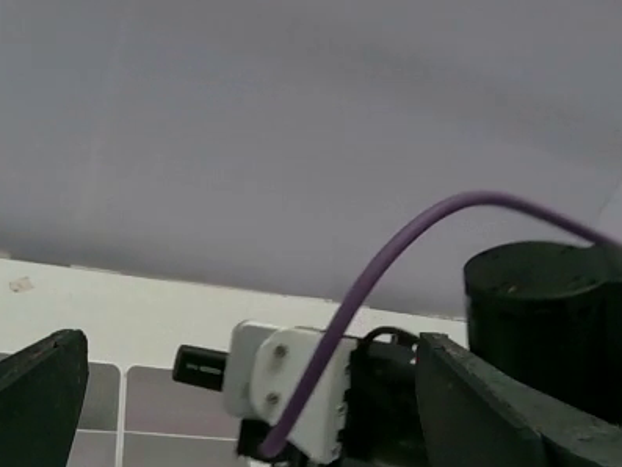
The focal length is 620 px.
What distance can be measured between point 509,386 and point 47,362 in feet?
0.29

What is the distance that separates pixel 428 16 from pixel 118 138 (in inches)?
16.06

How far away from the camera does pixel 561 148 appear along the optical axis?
38.05 inches

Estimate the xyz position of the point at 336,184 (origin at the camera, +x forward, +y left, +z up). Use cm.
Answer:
(86.6, -3.3, 6.7)

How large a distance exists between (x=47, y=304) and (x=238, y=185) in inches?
11.26

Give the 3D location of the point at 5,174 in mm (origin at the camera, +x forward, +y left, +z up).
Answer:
(709, 362, 70)

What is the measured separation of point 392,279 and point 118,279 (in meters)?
0.44

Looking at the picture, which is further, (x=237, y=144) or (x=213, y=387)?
(x=237, y=144)

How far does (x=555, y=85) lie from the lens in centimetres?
90.2

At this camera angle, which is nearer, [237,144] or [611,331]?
[611,331]

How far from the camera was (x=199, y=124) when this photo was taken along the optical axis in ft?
2.49

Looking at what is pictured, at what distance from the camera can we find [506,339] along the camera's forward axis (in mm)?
246

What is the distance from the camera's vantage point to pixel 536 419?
90mm

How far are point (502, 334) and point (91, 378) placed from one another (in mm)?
309

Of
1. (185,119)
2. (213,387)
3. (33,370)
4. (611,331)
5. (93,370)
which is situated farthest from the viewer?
(185,119)

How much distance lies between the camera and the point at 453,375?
117mm

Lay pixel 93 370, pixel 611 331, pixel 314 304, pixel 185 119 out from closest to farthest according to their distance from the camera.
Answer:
pixel 611 331, pixel 93 370, pixel 185 119, pixel 314 304

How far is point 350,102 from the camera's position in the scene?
2.657ft

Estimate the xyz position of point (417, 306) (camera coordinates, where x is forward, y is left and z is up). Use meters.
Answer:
(1.044, -0.178, -0.124)

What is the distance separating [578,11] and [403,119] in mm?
269

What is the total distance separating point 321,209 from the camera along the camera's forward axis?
0.88 m

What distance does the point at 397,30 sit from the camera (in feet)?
2.56

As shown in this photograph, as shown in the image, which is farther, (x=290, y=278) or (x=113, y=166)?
(x=290, y=278)
